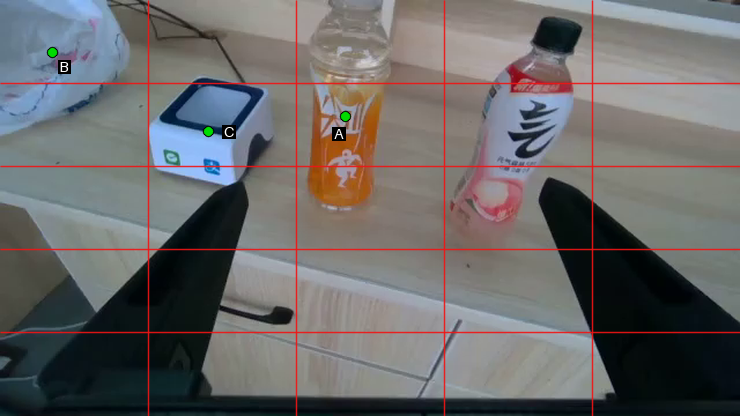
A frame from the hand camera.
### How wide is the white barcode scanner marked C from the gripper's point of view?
12.2 centimetres

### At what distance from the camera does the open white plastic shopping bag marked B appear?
56.1 centimetres

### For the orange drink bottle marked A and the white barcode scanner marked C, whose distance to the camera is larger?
the white barcode scanner

